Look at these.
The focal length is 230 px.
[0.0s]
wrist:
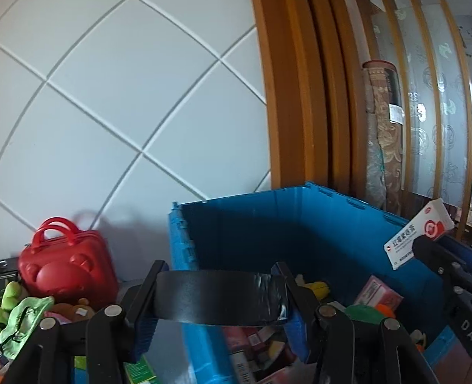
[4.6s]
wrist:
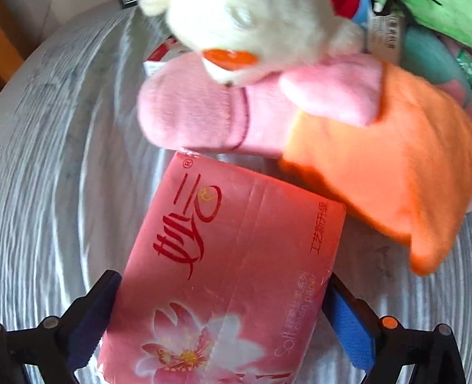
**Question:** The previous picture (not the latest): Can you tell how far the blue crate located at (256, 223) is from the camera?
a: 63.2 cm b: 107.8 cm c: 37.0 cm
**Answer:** a

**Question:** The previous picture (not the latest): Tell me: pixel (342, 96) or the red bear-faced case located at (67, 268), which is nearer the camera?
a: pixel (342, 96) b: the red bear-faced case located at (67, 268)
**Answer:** b

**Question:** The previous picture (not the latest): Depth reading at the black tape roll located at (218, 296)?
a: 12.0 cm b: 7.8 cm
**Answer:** b

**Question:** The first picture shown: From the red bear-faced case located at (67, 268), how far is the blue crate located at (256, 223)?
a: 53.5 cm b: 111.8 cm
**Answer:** a

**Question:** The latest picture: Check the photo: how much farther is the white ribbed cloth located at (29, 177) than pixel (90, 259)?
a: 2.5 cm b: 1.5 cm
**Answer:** a

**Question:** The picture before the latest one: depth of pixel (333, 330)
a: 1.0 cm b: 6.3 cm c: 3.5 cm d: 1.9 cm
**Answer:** b

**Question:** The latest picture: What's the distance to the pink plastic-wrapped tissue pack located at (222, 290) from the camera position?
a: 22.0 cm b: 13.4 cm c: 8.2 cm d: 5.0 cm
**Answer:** c

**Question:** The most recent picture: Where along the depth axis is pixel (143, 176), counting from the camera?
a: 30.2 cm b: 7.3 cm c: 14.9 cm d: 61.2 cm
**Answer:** c

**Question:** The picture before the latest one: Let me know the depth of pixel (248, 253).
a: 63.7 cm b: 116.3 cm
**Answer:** a

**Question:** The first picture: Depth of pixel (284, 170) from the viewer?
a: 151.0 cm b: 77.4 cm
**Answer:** b

